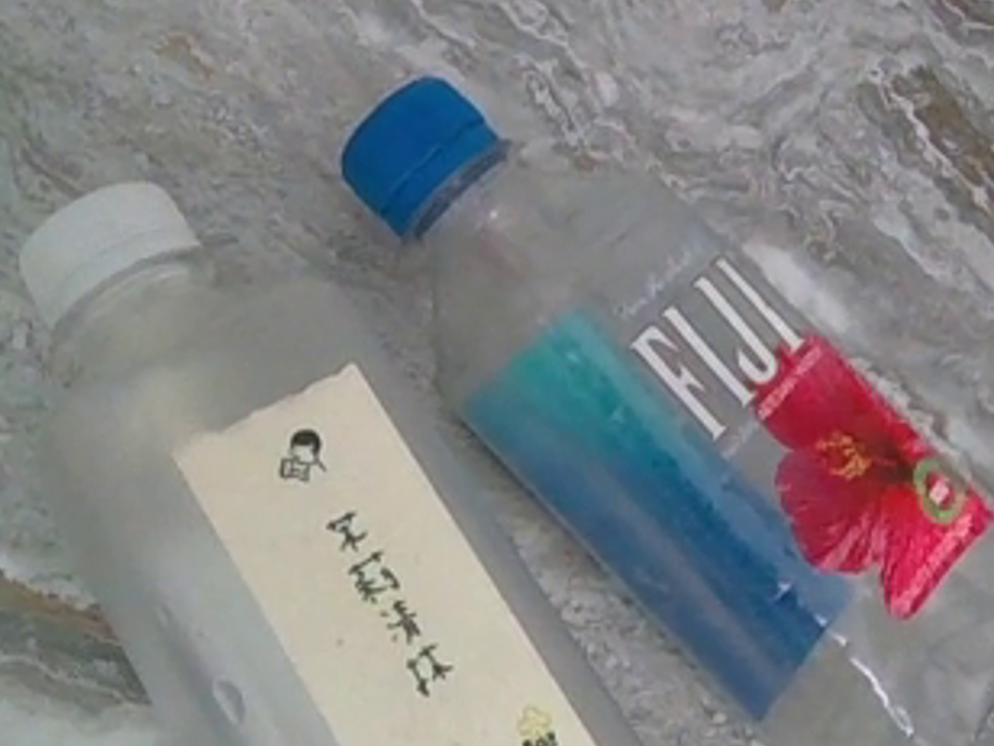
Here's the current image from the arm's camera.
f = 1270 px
If the image is read out row by row starting from the top, is the blue cap at (417, 143) reached before the blue-labelled bottle at (618, 347)?
Yes
If the column index for the blue-labelled bottle at (618, 347) were accidentally copied from the blue cap at (417, 143), would it be too large or too small, with columns numbered left to right?
Too small
Is it false that the blue cap at (417, 143) is bigger than the blue-labelled bottle at (618, 347) in real life?
Yes
If y coordinates were measured upward from the bottom edge of the photo, which of the blue cap at (417, 143) or the blue-labelled bottle at (618, 347) would have the larger y?
The blue cap
Suppose the blue cap at (417, 143) gets towed away from the blue-labelled bottle at (618, 347). Which side of the blue cap at (417, 143) is at the back, left or right?
Right
If a report wrongly lists one of the blue cap at (417, 143) or the blue-labelled bottle at (618, 347) as the larger, which one does it list?
The blue cap
